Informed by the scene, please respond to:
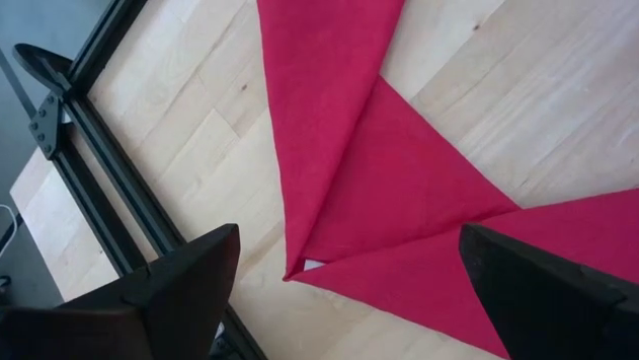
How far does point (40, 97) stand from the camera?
6.372ft

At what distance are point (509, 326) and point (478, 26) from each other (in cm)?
22.2

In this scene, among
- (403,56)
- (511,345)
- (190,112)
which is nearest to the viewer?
(511,345)

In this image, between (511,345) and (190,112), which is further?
(190,112)

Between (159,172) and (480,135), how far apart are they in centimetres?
30.8

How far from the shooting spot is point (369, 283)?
0.243 m

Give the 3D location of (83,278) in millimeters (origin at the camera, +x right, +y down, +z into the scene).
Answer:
(-278, 116, 383)

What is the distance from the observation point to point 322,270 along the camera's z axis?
10.03 inches

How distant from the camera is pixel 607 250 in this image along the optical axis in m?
0.191

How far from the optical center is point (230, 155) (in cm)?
31.3

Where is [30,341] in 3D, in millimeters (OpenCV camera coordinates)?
(-35, 19, 39)

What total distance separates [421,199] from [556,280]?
17.1 centimetres

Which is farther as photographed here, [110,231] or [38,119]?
[38,119]

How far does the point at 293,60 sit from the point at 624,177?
9.55 inches

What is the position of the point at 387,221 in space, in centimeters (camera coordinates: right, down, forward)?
(5.1, 3.1, 24.5)

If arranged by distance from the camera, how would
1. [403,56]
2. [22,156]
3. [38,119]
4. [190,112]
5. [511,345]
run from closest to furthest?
1. [511,345]
2. [403,56]
3. [190,112]
4. [38,119]
5. [22,156]

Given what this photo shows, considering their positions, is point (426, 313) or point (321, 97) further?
point (321, 97)

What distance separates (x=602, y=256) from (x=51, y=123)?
1.755 feet

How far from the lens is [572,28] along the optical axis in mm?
213

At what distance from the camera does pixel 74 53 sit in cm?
180.7

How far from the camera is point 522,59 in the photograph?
0.731 feet

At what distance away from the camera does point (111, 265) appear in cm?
33.7

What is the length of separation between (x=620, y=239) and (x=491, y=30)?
0.157m
